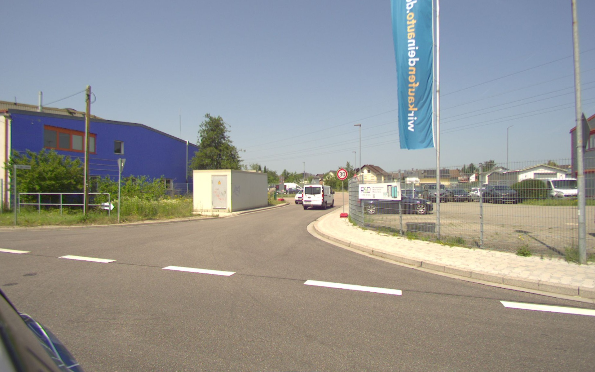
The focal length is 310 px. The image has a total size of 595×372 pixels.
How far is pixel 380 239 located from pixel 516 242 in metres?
3.65

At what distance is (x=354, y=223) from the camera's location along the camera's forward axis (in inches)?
550

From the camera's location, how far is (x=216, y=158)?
3324cm

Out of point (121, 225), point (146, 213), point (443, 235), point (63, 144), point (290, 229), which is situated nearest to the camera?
point (443, 235)

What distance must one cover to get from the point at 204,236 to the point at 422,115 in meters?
8.20

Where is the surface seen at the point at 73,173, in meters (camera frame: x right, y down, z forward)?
(-14.76, -0.73, 20.86)

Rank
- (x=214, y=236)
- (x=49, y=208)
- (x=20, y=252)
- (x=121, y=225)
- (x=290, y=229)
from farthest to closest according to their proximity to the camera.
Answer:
(x=49, y=208), (x=121, y=225), (x=290, y=229), (x=214, y=236), (x=20, y=252)

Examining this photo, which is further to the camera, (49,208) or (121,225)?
(49,208)

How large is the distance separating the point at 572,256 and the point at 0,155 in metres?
28.7

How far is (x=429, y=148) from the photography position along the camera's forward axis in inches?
357

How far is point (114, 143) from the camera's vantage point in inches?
1081

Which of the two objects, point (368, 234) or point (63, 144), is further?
point (63, 144)

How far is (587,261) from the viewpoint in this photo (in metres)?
5.96

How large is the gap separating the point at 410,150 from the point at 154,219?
1435 cm

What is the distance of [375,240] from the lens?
964cm

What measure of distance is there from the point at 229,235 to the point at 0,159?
62.7 ft

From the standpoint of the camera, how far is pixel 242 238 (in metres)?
10.8

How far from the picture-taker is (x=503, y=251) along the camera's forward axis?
7.38 meters

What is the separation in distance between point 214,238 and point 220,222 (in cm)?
728

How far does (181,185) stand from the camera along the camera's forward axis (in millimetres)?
35992

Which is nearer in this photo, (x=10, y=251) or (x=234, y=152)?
(x=10, y=251)

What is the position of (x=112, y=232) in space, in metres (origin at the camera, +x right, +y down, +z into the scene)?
(-7.51, 1.93, 12.91)

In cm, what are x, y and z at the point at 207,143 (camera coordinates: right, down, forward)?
(-948, -449, 3415)
